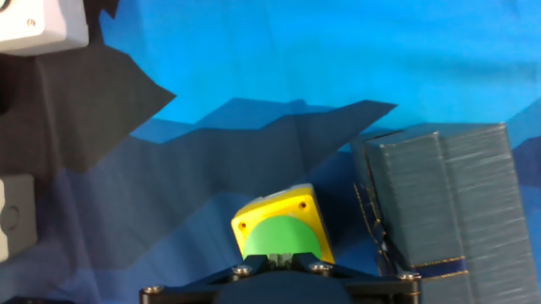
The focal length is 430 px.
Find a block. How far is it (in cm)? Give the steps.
Position in the image: (4, 202)
Edges: (5, 177), (5, 260)
Span in the image = 260 - 177 = 83 px
True span ≈ 7.6 cm
Distance = focal length × true span / span in the image = 430 × 7.6 / 83 = 39.4 cm
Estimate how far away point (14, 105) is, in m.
0.434
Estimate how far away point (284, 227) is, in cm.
31.9
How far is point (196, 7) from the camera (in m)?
0.411
